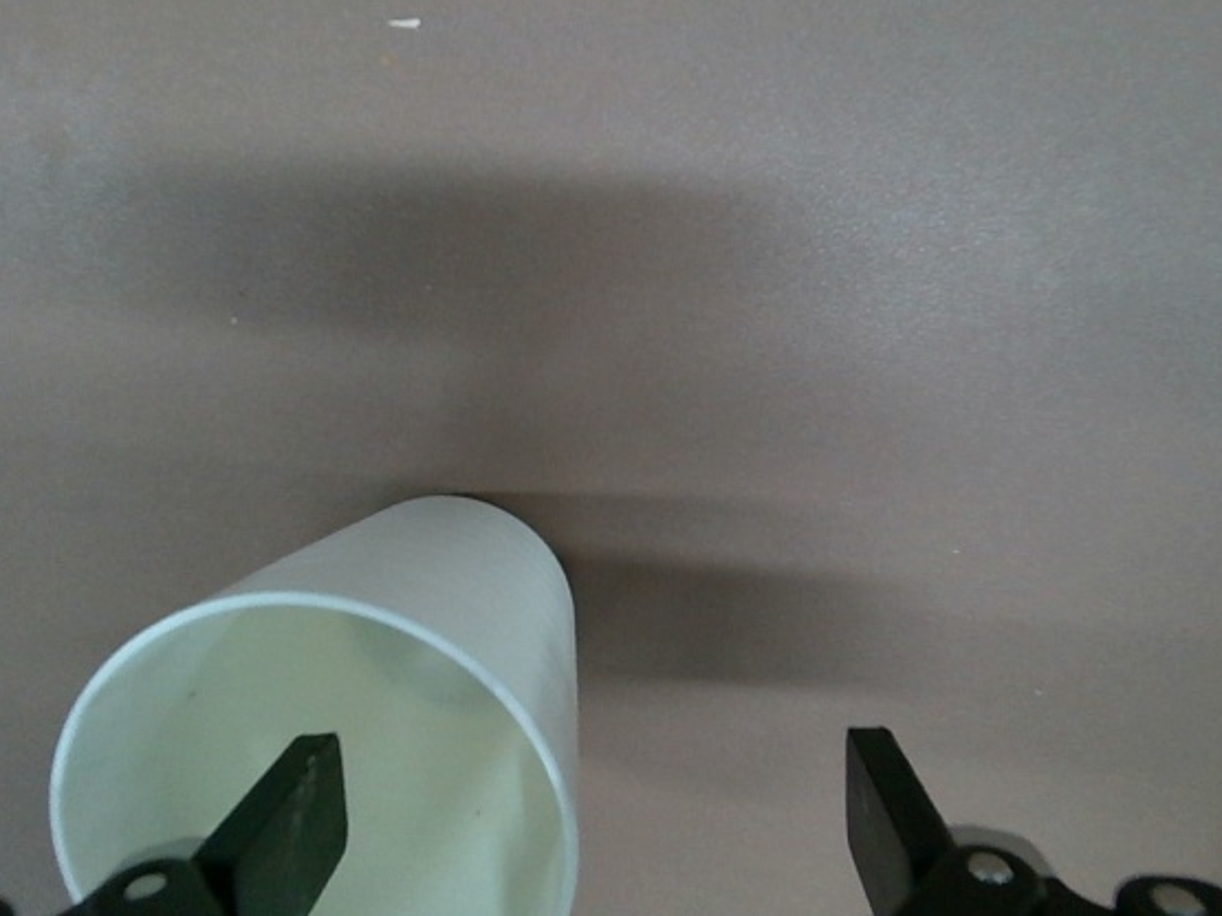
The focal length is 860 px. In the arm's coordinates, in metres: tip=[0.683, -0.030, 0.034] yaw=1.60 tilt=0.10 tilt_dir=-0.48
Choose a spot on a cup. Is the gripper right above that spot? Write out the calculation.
Cup: at (177, 734)
Spot straight below the gripper: (594, 745)
Error right in the picture ~ -0.069 m
Error up in the picture ~ 0.014 m
Picture right, in the arm's axes = (cos(yaw), sin(yaw)) = (cos(1.60), sin(1.60)) = (-0.029, 1.000)
Picture up, in the arm's axes = (-sin(yaw), cos(yaw)) = (-1.000, -0.029)
Move = error right * picture right + error up * picture up = -0.069 * (-0.029, 1.000) + 0.014 * (-1.000, -0.029) = (-0.012, -0.069) m
Goal = tip + move = (0.683, -0.030) + (-0.012, -0.069) = (0.671, -0.099) m
Length of the move = sqrt((-0.012)**2 + (-0.069)**2) = 0.070 m
Lined up (within 0.02 m)? 0.070 >= 0.02, so no
